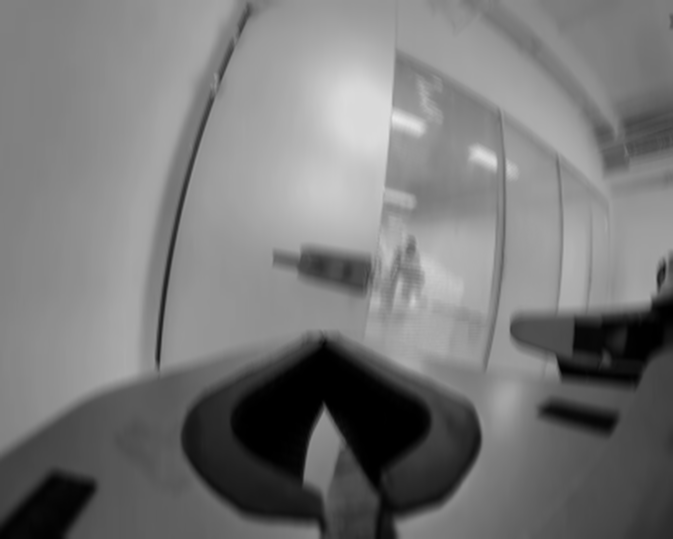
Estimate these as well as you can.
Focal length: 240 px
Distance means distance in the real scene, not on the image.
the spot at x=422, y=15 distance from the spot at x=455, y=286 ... 2.05 metres.
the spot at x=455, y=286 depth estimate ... 1.52 metres.
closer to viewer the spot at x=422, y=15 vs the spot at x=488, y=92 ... The spot at x=422, y=15.
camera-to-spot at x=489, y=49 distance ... 1.50 metres.
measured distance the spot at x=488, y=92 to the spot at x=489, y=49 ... 0.60 metres.
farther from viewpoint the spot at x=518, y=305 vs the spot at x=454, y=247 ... The spot at x=518, y=305.
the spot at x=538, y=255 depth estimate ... 1.85 metres.
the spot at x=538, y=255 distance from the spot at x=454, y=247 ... 1.09 metres.
